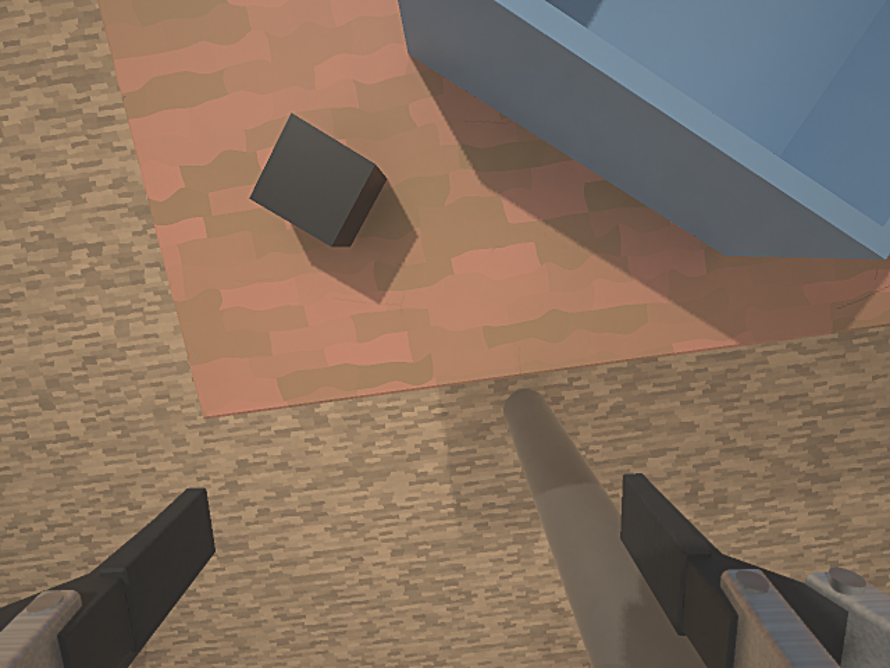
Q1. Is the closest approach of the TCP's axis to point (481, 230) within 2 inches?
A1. No

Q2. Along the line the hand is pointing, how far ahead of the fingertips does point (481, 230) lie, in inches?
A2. Approx. 5.0 inches

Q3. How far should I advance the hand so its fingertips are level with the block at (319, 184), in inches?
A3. Approx. 3.5 inches

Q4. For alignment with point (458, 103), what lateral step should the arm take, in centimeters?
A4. Right: 1.3 centimeters

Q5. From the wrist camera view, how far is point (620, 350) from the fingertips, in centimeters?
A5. Approx. 16.2 centimeters

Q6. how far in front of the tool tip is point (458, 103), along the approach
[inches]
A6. Approx. 5.0 inches

